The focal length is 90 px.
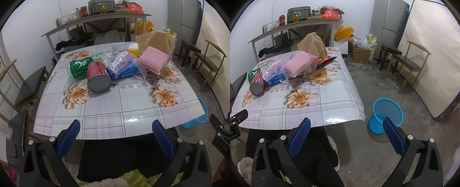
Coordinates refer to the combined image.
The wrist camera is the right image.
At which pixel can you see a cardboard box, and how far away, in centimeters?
(360, 55), 144.6 centimeters

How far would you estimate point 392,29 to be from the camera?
123.6cm

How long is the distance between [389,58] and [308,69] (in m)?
1.367

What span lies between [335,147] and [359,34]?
7.529 ft

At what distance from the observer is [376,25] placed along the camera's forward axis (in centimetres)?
140.8

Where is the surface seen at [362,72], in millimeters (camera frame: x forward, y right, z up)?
(1326, 239, 349)

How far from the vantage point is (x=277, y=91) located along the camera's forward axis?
0.784 ft

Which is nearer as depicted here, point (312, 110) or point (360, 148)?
point (312, 110)

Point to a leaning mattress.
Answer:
(431, 60)

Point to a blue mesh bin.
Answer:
(385, 113)

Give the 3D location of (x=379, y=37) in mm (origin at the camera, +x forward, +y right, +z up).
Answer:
(1413, 649, 1174)

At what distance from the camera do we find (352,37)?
1629mm

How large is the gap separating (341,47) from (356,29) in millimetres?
756

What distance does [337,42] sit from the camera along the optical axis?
58.94 inches

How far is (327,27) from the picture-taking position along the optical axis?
1386mm

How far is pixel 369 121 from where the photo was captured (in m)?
0.734

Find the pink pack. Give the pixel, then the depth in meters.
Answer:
(299,64), 0.244 meters

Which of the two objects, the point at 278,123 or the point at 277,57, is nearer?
the point at 278,123

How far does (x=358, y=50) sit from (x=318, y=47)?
1.299 meters

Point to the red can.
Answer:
(258, 85)

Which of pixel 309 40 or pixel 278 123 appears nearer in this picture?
pixel 278 123

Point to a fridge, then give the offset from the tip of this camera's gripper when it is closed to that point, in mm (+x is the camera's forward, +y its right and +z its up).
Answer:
[389,25], offset (1054, 824, 1396)

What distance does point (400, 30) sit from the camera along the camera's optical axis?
1230mm
